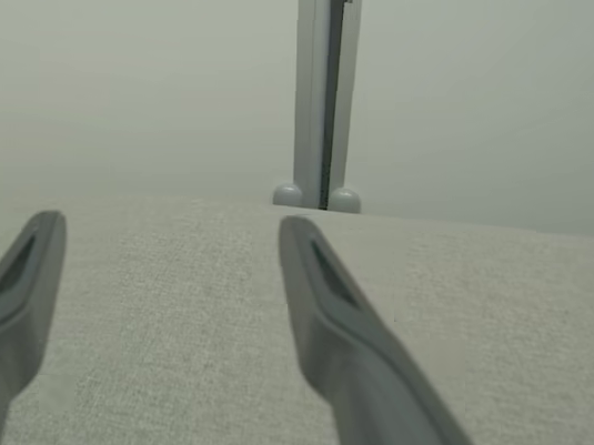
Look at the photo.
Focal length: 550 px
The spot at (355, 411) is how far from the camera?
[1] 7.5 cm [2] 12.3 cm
[1] 7.5 cm
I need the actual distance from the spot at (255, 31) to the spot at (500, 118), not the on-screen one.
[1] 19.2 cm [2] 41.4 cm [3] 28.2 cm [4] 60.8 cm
[3] 28.2 cm
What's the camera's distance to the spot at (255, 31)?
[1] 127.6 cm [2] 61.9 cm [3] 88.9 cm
[2] 61.9 cm
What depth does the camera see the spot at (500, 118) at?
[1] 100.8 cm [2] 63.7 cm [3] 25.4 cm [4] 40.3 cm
[2] 63.7 cm
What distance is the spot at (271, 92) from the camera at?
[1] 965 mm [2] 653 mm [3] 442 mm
[2] 653 mm
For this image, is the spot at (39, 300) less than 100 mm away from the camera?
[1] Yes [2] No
[1] Yes
